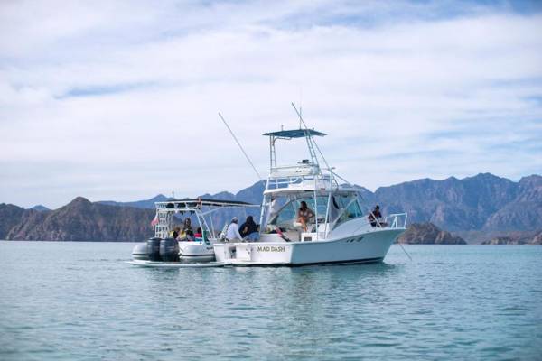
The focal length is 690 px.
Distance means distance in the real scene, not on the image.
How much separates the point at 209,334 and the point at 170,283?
1154cm

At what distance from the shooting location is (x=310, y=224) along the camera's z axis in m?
34.6

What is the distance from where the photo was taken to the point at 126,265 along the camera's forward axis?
4203 centimetres

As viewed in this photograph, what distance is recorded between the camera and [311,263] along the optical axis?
33188 mm

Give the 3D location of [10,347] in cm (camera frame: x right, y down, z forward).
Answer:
(-523, 335, 1377)

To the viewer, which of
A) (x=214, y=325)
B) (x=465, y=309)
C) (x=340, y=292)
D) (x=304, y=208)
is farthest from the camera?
(x=304, y=208)

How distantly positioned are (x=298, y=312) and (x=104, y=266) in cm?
2698

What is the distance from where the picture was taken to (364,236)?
116 ft

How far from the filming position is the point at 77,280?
31.4m

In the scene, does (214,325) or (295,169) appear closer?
(214,325)

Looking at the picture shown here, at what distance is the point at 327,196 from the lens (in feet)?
115

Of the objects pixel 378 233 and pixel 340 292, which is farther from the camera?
pixel 378 233

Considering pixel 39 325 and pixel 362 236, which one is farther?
pixel 362 236

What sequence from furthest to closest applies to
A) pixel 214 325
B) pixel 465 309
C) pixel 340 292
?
pixel 340 292, pixel 465 309, pixel 214 325

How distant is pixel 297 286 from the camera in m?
25.2

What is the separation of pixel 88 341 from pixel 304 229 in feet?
67.3

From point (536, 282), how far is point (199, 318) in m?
21.3

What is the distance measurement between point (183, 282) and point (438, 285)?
33.9 feet

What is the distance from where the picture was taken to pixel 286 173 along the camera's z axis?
35.6 m

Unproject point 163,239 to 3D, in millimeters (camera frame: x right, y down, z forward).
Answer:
(-5350, 2957, 34281)

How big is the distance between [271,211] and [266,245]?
3.74 meters

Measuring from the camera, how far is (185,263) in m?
33.6

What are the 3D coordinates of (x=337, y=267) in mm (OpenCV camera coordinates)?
(3321, 4361, 34312)
